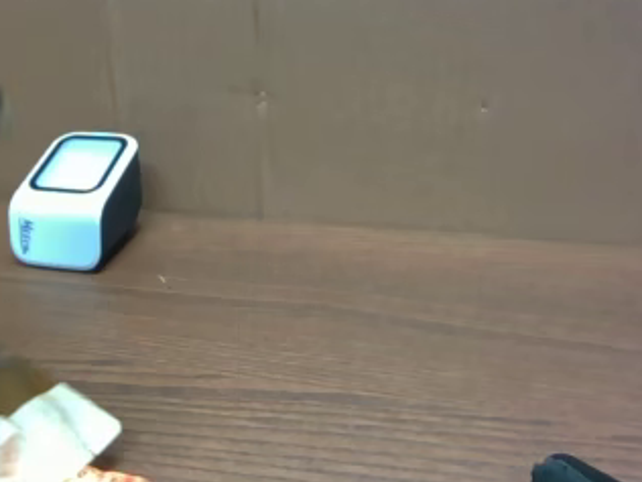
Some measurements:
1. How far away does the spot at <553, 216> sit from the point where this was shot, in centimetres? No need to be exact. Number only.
61
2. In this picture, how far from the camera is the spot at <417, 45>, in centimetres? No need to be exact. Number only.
57
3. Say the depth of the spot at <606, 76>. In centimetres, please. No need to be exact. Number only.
56
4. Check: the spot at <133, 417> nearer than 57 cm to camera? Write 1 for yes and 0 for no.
1
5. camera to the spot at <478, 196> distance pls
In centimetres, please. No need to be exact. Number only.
61
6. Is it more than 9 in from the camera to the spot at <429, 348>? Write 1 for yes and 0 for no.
1
